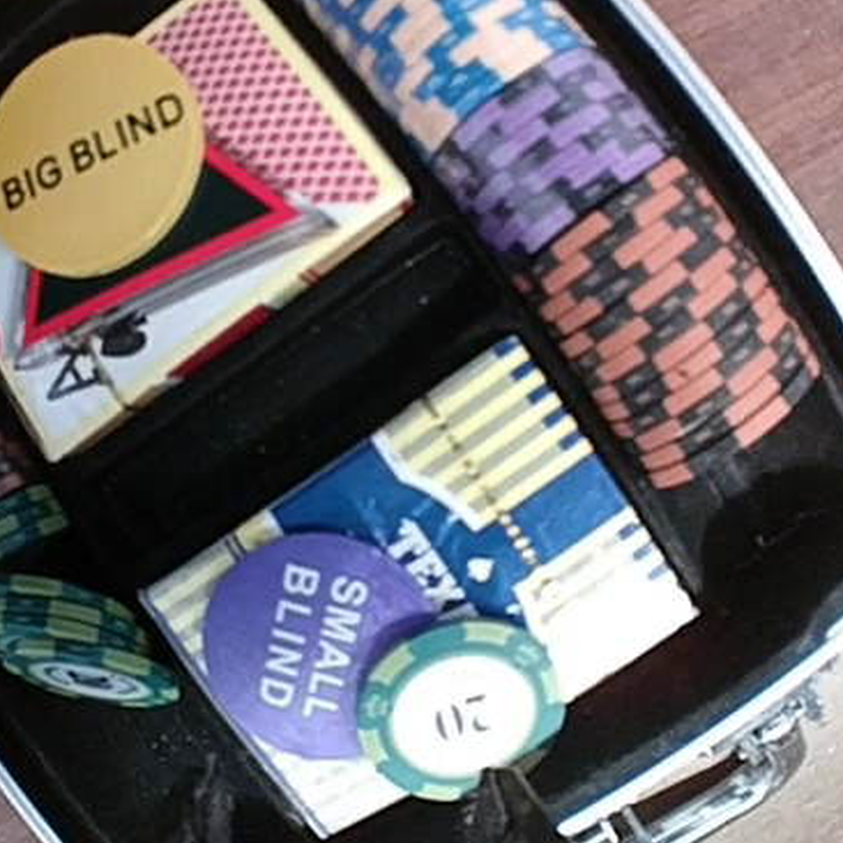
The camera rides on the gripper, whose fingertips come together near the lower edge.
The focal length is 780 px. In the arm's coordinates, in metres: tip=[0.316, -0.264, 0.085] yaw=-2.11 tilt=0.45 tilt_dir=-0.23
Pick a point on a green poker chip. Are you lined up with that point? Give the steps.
Green poker chip: at (461, 701)
Spot straight below the gripper: (382, 693)
Error right in the image ≈ 0.014 m
Error up in the image ≈ -0.002 m
Image right, in the arm's axes = (cos(yaw), sin(yaw)) = (cos(-2.11), sin(-2.11)) = (-0.513, -0.858)
Image up, in the arm's axes = (-sin(yaw), cos(yaw)) = (0.858, -0.513)
Move = error right × image right + error up × image up = 0.014 × (-0.513, -0.858) + (-0.002) × (0.858, -0.513) = (-0.009, -0.011) m
Goal = tip + move = (0.316, -0.264) + (-0.009, -0.011) = (0.307, -0.275) m
Length of the move = √((-0.009)² + (-0.011)²) = 0.014 m
Lined up (within 0.02 m)? 0.014 < 0.02, so yes
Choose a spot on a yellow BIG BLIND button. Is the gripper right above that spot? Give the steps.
Yellow BIG BLIND button: at (93, 139)
Spot straight below the gripper: (382, 693)
Error right in the image ≈ -0.054 m
Error up in the image ≈ 0.102 m
Image right, in the arm's axes = (cos(yaw), sin(yaw)) = (cos(-2.11), sin(-2.11)) = (-0.513, -0.858)
Image up, in the arm's axes = (-sin(yaw), cos(yaw)) = (0.858, -0.513)
Move = error right × image right + error up × image up = -0.054 × (-0.513, -0.858) + 0.102 × (0.858, -0.513) = (0.115, -0.006) m
Goal = tip + move = (0.316, -0.264) + (0.115, -0.006) = (0.431, -0.270) m
Length of the move = √(0.115² + (-0.006)²) = 0.115 m
Lined up (within 0.02 m)? 0.115 ≥ 0.02, so no
